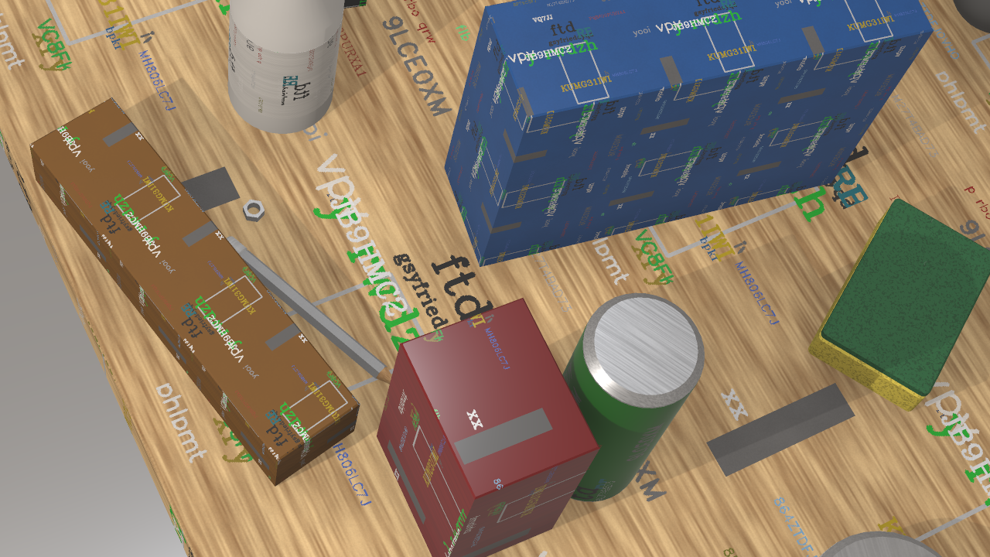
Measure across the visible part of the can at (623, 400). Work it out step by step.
Physical size ≈ 5.1 cm
Edges: (567, 363), (665, 429)
Size in pixels = √((665 - 567)² + (429 - 363)²) = 118 px
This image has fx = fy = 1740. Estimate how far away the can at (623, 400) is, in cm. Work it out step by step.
Depth = focal length · physical size / size in pixels = 1740 · 5.1 / 118 = 75.2 cm
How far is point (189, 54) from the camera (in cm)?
92.2
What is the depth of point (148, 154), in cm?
85.1
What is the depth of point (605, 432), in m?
0.762
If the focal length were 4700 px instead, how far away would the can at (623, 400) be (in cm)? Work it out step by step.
Depth = focal length · physical size / size in pixels = 4700 · 5.1 / 118 = 203.1 cm
